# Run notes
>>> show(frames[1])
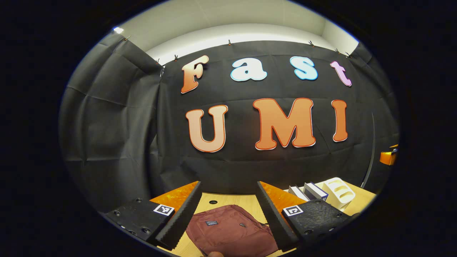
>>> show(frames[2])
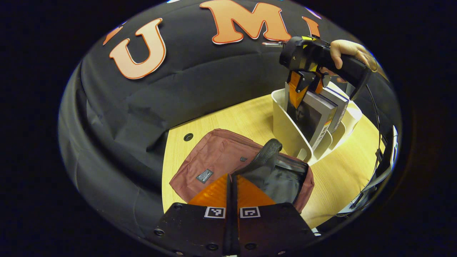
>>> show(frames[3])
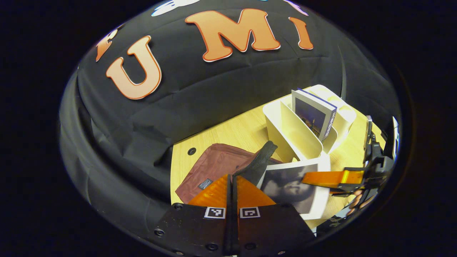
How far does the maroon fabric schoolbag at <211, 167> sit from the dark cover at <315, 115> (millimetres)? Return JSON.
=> {"estimate_mm": 385}
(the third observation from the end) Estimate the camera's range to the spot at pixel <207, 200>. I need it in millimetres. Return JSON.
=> {"estimate_mm": 652}
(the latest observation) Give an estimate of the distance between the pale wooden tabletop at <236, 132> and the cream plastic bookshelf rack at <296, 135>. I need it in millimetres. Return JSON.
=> {"estimate_mm": 316}
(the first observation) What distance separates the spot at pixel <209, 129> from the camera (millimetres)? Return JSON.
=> {"estimate_mm": 705}
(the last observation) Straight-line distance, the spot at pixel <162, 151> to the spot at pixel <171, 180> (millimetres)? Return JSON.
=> {"estimate_mm": 245}
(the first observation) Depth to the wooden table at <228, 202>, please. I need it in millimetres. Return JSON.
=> {"estimate_mm": 626}
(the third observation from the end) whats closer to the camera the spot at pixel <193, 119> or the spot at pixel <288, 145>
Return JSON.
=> {"estimate": "spot at pixel <288, 145>"}
